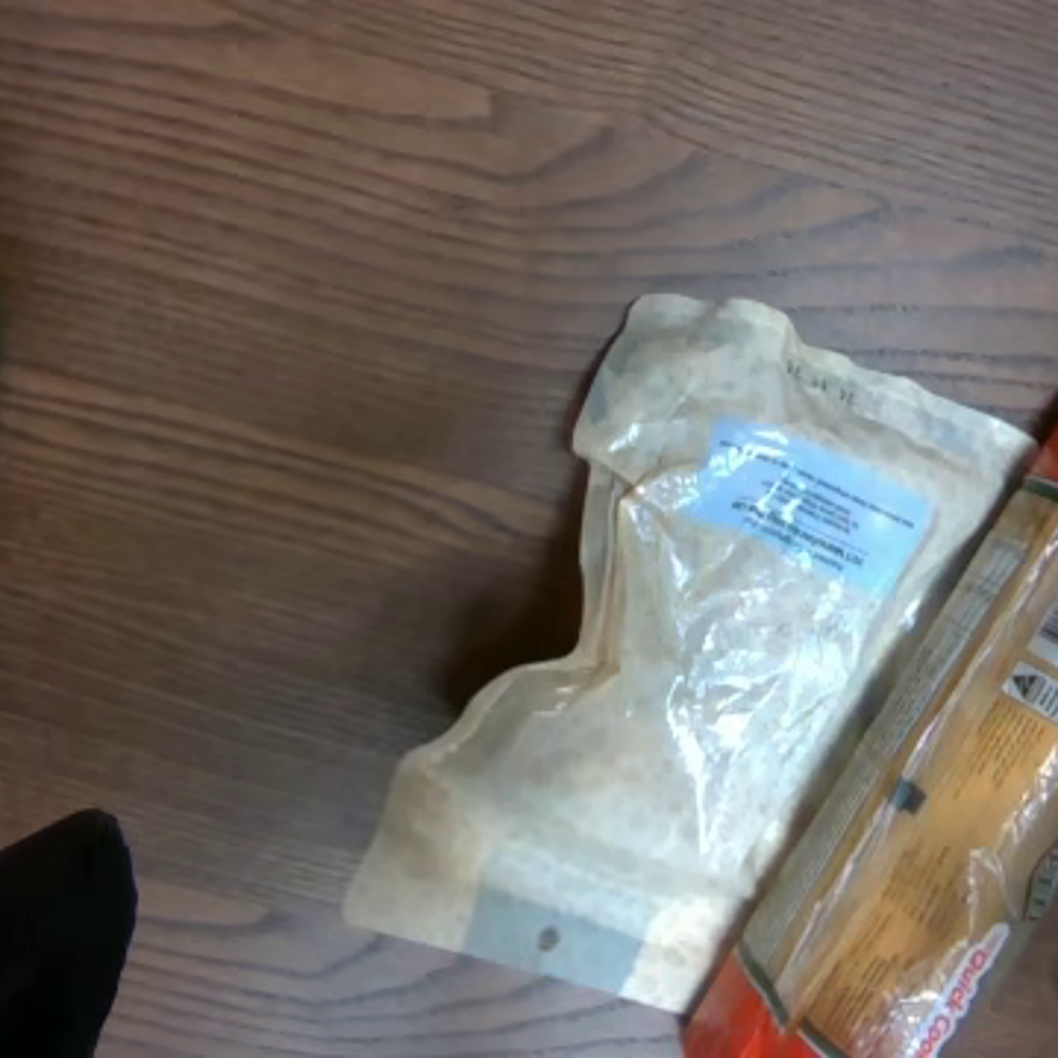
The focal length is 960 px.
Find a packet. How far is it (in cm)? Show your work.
Position in the image: (800, 483)
Endpoints: (533, 970), (843, 356)
Apparent size = sqrt((843 - 533)**2 + (970 - 356)**2) = 688 px
Physical size ~ 22.5 cm
Distance from the camera = focal length * physical size / apparent size = 960 * 22.5 / 688 = 31.4 cm
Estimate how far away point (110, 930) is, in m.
0.093
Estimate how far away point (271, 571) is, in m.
0.321
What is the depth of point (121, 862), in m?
0.094
